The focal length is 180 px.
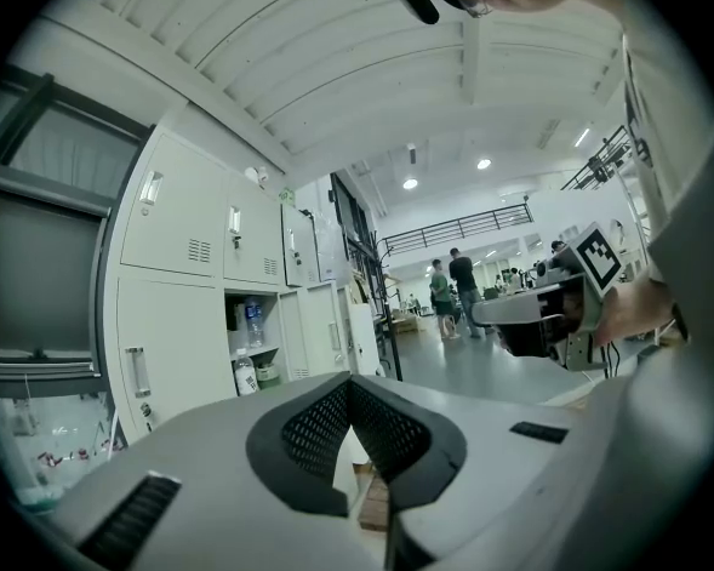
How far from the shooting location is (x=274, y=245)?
73.3cm

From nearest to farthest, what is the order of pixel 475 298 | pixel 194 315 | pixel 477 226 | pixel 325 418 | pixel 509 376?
pixel 325 418, pixel 194 315, pixel 509 376, pixel 475 298, pixel 477 226

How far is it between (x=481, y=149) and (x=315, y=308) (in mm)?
6095

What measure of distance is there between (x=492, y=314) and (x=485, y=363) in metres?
2.578

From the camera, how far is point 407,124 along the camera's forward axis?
1.238 meters

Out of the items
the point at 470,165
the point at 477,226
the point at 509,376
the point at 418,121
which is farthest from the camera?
the point at 477,226

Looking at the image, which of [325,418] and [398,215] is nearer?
[325,418]

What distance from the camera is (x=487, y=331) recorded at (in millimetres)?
3101

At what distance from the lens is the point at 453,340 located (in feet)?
10.934

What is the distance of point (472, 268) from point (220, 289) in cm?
368.7

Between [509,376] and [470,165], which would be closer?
[509,376]

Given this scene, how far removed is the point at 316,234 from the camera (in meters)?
1.101

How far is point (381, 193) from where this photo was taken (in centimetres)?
548.7

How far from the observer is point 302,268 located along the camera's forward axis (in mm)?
881

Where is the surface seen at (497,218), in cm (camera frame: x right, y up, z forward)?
(477.7, 222.2, 512.1)

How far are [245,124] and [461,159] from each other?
550.1 cm

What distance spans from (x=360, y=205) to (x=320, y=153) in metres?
4.201

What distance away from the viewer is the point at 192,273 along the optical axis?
38.9 cm

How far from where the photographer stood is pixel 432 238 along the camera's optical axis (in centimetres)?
581.5

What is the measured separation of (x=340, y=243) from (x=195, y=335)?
3.893ft

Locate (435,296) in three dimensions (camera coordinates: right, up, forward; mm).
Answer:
(1645, -234, 3657)

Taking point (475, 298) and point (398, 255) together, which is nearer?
point (475, 298)

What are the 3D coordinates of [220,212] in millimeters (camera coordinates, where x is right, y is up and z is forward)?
(-455, 241, 494)
